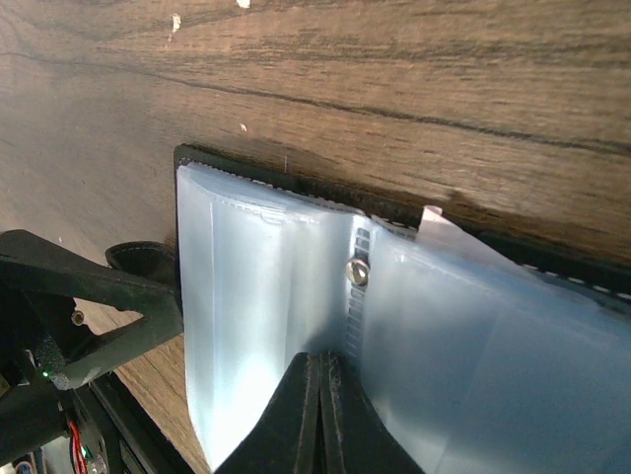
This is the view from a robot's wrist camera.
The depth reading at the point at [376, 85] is 7.4cm.
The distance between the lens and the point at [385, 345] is 7.4cm.
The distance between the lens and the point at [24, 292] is 13.7cm.
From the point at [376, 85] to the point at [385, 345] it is 5.0cm.
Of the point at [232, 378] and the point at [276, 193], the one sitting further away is the point at [232, 378].
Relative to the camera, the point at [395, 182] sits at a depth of 7.6cm.
